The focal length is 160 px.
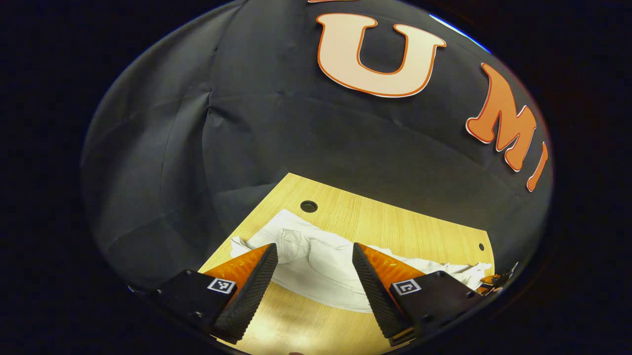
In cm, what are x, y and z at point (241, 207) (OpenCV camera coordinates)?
(-31.3, 12.6, 59.5)

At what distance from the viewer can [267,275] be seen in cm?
10.4

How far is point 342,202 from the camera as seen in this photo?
558mm

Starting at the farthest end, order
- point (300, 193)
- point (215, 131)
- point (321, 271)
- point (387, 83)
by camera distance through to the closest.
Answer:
point (300, 193)
point (215, 131)
point (321, 271)
point (387, 83)

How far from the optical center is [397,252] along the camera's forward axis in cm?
38.5

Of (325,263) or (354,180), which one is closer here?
(325,263)

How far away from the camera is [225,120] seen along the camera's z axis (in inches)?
15.90

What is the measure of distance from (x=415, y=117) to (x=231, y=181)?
637 mm

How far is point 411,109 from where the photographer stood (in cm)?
26.8

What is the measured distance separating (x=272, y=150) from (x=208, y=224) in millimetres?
466

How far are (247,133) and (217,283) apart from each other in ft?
1.580

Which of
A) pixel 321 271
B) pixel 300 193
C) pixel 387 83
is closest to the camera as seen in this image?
pixel 387 83

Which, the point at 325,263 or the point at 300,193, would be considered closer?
the point at 325,263

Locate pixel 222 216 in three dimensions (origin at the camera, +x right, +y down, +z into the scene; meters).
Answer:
(-0.405, 0.175, 0.583)

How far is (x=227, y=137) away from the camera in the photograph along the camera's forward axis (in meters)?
0.442

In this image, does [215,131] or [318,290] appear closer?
[318,290]

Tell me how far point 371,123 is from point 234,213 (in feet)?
2.058

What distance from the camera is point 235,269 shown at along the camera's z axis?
8.7cm

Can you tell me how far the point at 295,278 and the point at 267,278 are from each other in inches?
9.61

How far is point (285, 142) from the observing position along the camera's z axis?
46.4cm

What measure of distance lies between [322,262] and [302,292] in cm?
9.9

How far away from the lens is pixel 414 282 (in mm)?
61

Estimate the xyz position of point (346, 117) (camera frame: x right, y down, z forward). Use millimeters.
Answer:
(73, -175, 347)
